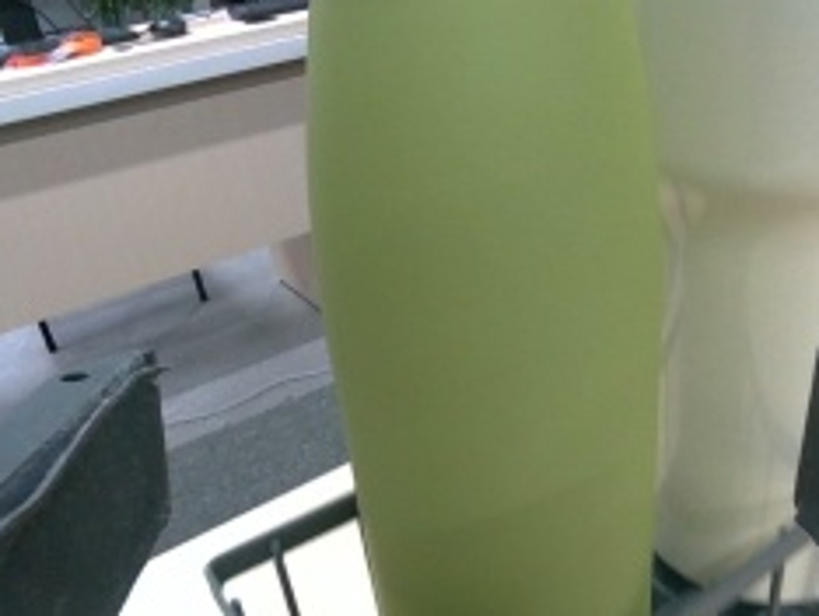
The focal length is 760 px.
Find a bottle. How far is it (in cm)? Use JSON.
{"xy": [488, 229], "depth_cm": 11.8}
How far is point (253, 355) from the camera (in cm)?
188.5
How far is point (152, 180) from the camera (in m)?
1.39
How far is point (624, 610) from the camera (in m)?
0.17
